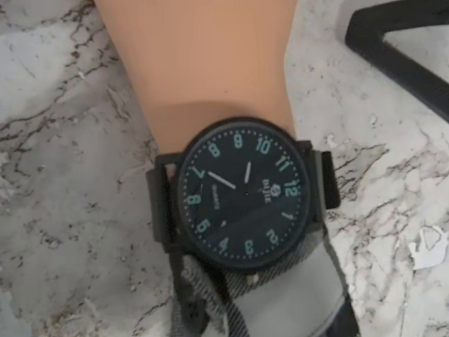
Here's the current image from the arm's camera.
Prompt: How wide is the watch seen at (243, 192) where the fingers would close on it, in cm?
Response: Roughly 5.2 cm.

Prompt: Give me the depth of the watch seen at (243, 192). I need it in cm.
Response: 11.8 cm, roughly.

